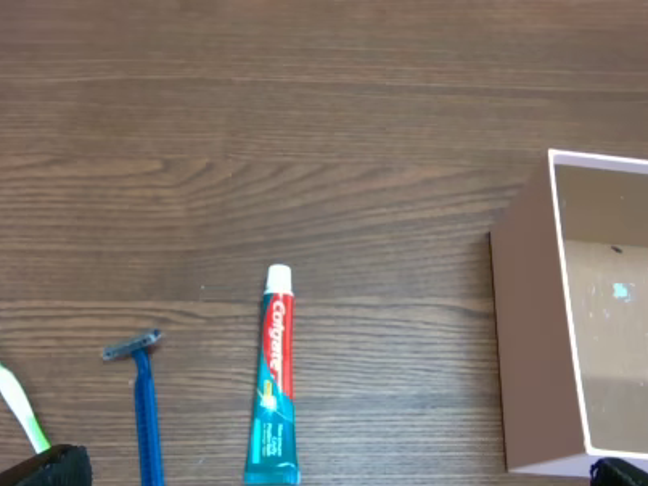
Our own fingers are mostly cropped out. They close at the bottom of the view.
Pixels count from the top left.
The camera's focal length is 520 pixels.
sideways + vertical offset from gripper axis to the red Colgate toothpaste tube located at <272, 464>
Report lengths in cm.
3.9 cm to the left / 16.7 cm down
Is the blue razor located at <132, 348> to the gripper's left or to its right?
left
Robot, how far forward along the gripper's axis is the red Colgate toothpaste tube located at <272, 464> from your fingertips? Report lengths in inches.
approx. 6.8 in
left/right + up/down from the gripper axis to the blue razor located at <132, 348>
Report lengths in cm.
13.6 cm to the left / 11.5 cm down
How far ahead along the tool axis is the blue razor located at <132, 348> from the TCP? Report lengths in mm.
approx. 224 mm
